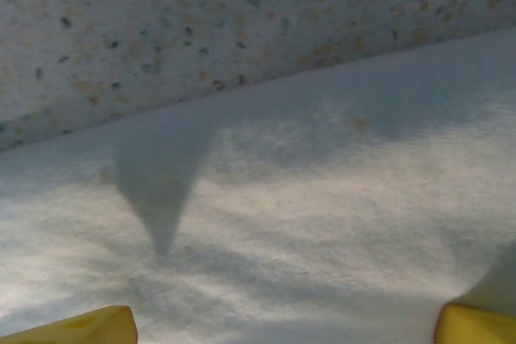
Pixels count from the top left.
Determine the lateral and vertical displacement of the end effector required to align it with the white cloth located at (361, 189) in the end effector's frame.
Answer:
right: 18 mm, then up: 37 mm
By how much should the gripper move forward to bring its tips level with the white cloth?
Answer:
6 mm
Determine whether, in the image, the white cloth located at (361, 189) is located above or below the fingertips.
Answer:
above
